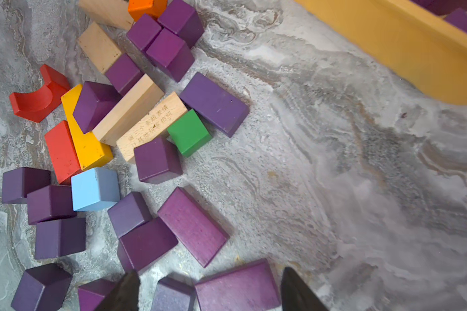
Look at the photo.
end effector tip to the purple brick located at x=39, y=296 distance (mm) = 187
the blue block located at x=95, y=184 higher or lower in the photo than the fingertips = higher
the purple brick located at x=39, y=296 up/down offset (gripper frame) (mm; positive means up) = -103
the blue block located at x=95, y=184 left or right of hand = left
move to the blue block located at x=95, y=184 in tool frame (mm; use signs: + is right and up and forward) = -100, -26, +106
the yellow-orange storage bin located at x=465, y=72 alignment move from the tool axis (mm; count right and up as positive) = +145, +69
